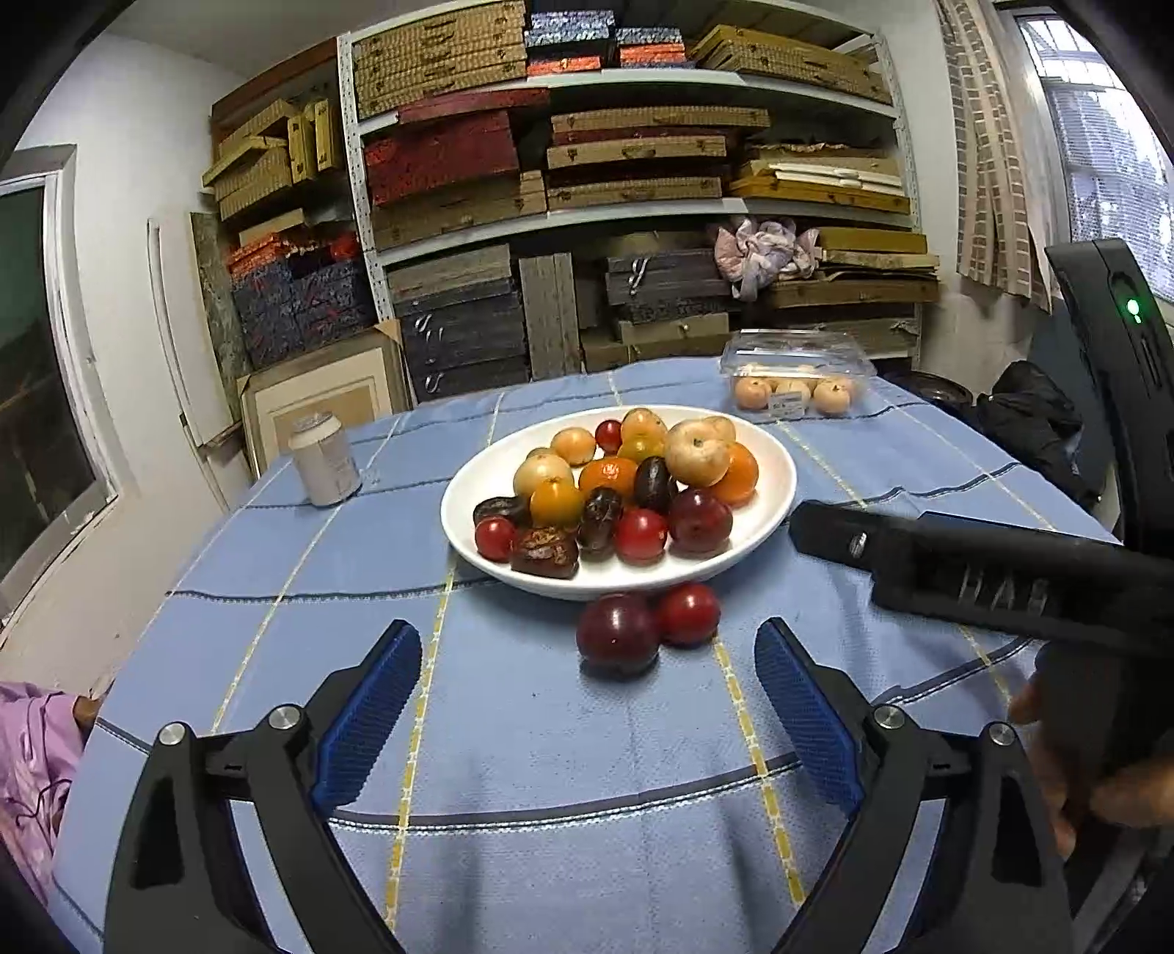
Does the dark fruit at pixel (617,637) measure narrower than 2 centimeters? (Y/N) N.
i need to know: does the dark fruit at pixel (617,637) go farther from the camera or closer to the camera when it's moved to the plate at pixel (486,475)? Farther.
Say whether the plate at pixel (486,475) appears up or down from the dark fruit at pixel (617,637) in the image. Up.
